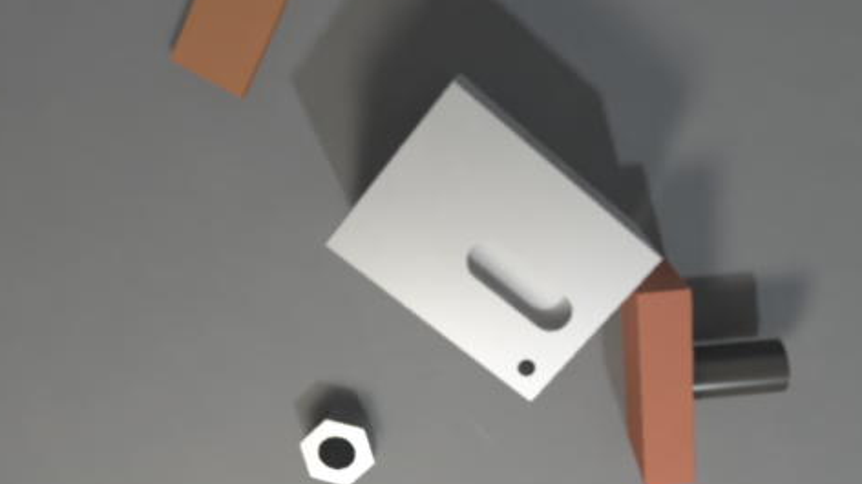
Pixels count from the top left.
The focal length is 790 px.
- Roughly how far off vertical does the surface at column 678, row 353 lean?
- about 90°
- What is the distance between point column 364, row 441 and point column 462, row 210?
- about 6 inches
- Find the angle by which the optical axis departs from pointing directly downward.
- about 14°
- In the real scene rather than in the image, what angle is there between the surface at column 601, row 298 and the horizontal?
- about 0°
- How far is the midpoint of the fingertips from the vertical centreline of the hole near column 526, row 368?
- about 2 inches
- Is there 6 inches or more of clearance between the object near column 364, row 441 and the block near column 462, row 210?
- no
